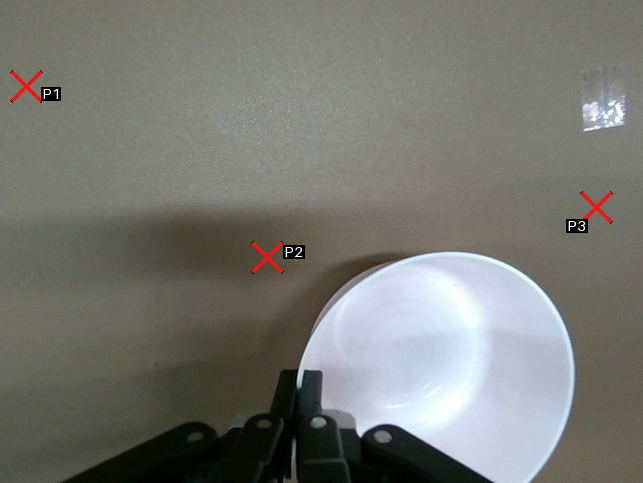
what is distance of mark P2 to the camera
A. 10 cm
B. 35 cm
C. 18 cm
C. 18 cm
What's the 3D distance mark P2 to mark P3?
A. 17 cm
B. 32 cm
A. 17 cm
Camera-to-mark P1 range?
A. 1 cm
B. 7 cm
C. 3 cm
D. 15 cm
D. 15 cm
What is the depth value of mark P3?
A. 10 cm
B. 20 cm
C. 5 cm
B. 20 cm
